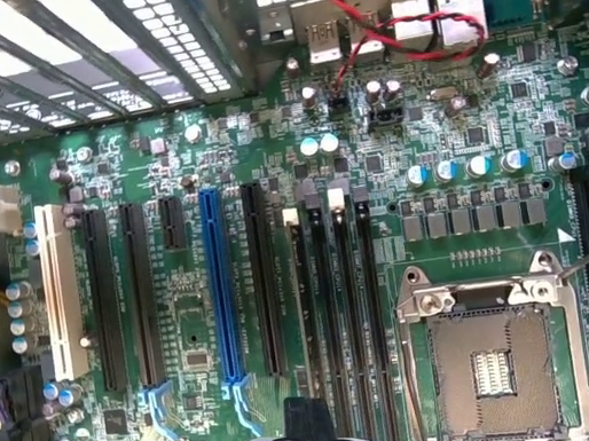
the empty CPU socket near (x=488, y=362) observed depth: 20 cm.
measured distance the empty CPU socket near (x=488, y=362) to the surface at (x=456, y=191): 8 cm.
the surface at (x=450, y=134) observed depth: 21 cm.
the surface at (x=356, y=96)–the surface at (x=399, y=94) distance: 2 cm.
